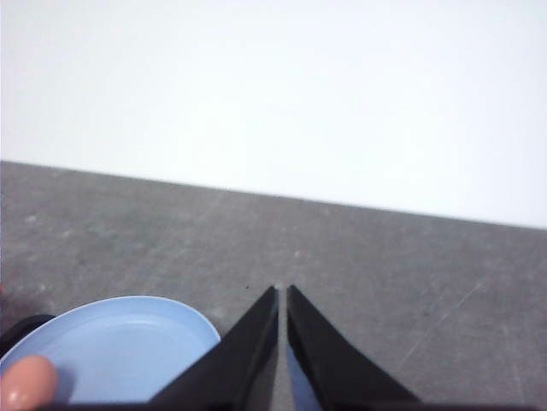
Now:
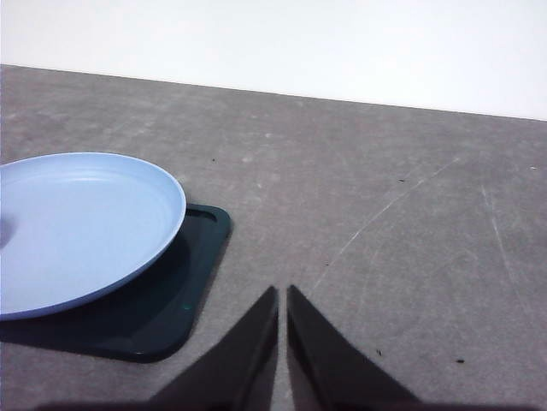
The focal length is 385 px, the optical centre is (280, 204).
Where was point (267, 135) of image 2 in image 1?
[296, 254]
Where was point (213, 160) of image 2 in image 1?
[246, 288]
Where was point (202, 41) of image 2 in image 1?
[238, 154]
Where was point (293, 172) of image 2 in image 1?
[321, 303]
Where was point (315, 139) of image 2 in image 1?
[341, 260]
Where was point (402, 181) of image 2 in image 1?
[425, 315]
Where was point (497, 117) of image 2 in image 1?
[516, 228]
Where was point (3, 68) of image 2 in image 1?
[57, 173]
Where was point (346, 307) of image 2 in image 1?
out of view
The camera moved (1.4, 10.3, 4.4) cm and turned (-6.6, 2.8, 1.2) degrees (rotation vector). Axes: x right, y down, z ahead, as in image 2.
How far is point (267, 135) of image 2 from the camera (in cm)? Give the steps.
Same point in image 1: (296, 254)
Lens distortion: small
With the camera's turn undone = (296, 254) rotated by (6.6, -2.8, -1.2) degrees = (278, 209)
Shift in y = 209 − 135 = 74 px
Pixels from centre = 209 − 204 = 5 px
Depth = (focal length × move down − pixels from centre × move ahead) / shift = (385 × 10.3 − 5 × 4.4) / 74 = (3965.5 − 22) / 74 = 3943.5 / 74 = 53.3 cm
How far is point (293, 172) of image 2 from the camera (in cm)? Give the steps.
Same point in image 1: (321, 303)
Lens distortion: small
With the camera's turn undone = (321, 303) rotated by (6.6, -2.8, -1.2) degrees = (303, 256)
Shift in y = 256 − 172 = 84 px
Pixels from centre = 256 − 204 = 52 px
Depth = (focal length × move down − pixels from centre × move ahead) / shift = (385 × 10.3 − 52 × 4.4) / 84 = (3965.5 − 228.8) / 84 = 3736.7 / 84 = 44.5 cm
